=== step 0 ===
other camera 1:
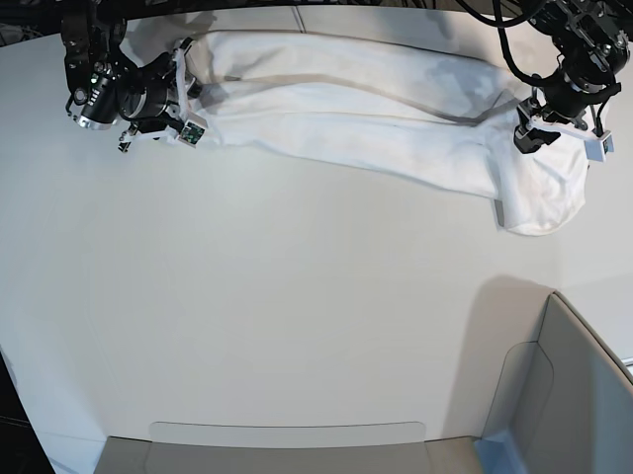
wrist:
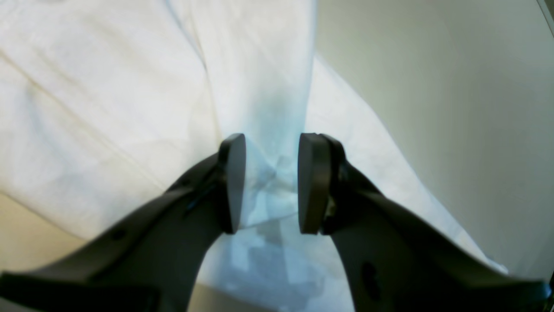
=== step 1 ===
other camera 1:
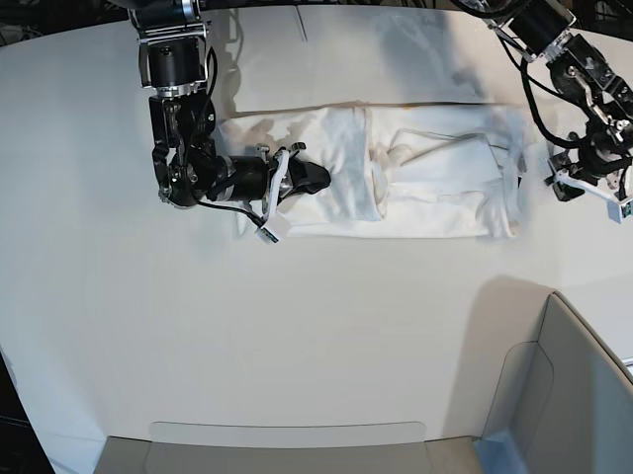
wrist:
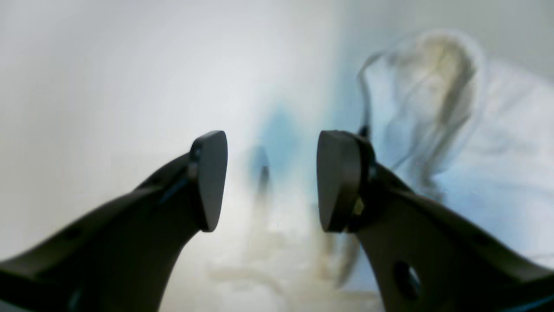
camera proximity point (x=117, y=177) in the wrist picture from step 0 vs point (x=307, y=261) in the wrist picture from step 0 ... Point (x=117, y=177) in the wrist picture from step 0.
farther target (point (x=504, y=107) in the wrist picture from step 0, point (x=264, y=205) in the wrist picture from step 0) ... Point (x=504, y=107) in the wrist picture from step 0.
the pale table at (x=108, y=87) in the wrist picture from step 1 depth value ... 20 centimetres.
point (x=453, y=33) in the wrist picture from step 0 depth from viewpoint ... 26 centimetres.
